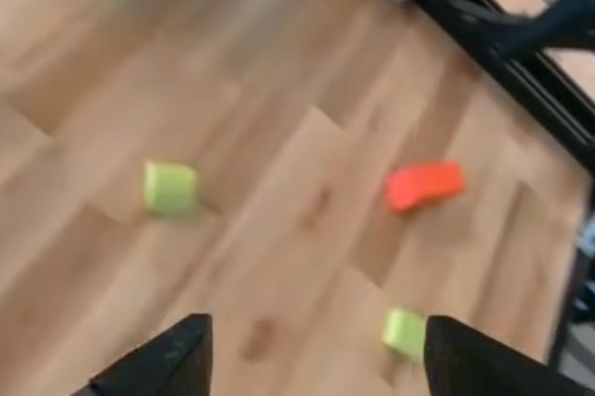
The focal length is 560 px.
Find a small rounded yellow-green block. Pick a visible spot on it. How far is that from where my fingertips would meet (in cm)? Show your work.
Where the fingertips would meet: pixel (329, 344), depth ≈ 11.0 cm
Small rounded yellow-green block: pixel (168, 179), depth ≈ 37.7 cm
Ahead = object depth − fingertip depth = 37.7 − 11.0 = 26.7 cm
Right of the fingertips ≈ -8.4 cm
Down from the fingertips ≈ -6.5 cm
Distance = √(ahead² + right² + down²) = √(26.7² + (-8.4)² + (-6.5)²) = 28.7 cm
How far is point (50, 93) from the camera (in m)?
0.371
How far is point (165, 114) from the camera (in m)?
0.406
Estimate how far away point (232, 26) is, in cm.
45.7
